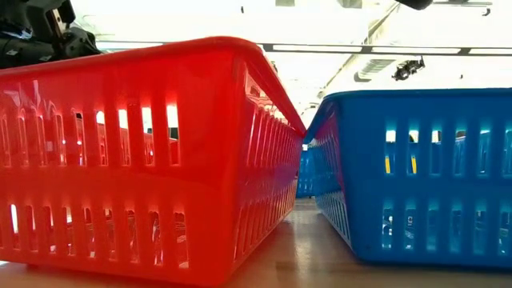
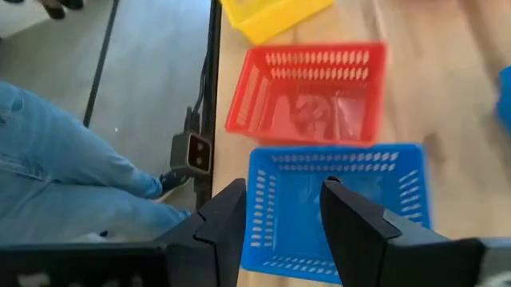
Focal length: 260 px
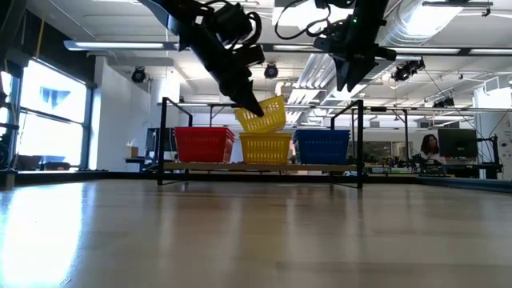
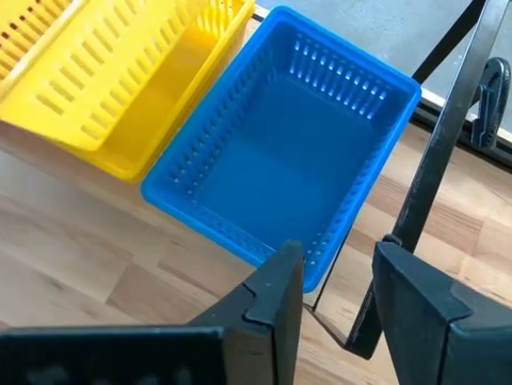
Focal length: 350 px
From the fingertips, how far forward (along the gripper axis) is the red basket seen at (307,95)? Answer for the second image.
That'd be 23.0 cm.
